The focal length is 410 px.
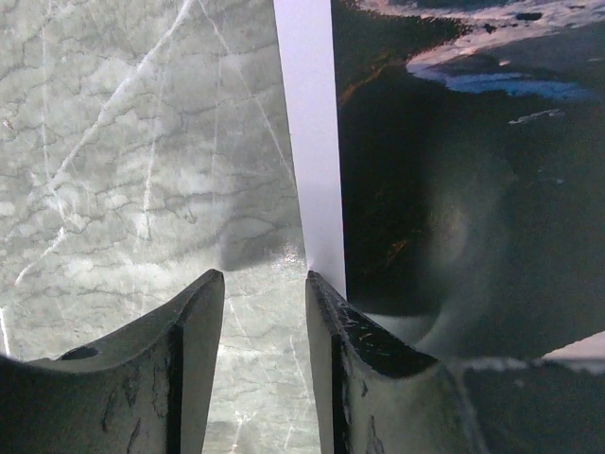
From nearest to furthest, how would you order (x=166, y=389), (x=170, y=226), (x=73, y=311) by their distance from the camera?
(x=166, y=389)
(x=170, y=226)
(x=73, y=311)

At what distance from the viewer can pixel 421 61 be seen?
0.367 feet

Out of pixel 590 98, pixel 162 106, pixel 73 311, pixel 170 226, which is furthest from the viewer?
pixel 73 311

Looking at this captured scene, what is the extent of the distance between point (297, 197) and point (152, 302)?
81 mm

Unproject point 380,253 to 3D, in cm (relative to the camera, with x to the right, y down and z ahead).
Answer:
(2.7, 0.9, 14.2)

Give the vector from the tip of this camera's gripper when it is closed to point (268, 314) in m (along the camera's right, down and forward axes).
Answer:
(0.001, 0.017, 0.015)

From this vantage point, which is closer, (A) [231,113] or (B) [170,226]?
(A) [231,113]

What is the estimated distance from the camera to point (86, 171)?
0.481 ft

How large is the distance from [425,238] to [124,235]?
0.369ft

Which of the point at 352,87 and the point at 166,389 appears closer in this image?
the point at 166,389

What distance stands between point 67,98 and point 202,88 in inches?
1.96

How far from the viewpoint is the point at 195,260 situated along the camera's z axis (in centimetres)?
15.7

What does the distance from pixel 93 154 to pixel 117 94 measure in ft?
0.085

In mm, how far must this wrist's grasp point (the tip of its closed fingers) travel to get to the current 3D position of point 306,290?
16

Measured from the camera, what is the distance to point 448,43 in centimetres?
10.9

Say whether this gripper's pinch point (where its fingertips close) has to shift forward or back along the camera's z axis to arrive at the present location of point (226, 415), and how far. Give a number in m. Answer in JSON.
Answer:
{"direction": "forward", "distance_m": 0.047}

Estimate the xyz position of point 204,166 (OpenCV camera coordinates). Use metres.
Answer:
(-0.034, -0.021, 0.139)

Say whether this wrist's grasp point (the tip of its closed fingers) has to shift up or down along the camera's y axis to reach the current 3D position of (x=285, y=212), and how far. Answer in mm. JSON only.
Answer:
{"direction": "up", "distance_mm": 23}

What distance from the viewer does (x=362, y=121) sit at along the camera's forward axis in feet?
0.401

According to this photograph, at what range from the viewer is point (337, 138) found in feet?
0.414

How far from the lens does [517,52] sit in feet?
0.354

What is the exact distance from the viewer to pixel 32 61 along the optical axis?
131 millimetres

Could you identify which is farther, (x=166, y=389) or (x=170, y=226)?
(x=170, y=226)

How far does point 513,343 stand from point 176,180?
0.136m

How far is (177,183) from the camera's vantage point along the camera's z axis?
144 mm

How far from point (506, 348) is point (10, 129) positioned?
0.200 metres

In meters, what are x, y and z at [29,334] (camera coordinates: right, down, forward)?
(-0.134, 0.053, 0.192)
